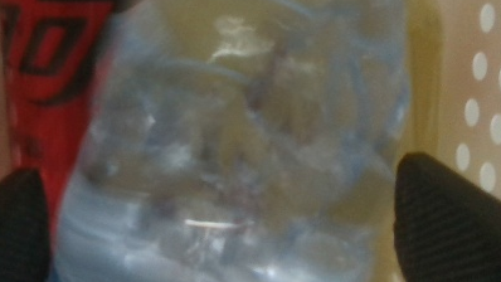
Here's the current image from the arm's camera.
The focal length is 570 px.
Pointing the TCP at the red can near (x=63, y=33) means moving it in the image up.
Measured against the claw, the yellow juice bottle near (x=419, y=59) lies right.
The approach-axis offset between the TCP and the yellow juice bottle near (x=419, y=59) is 8 cm.
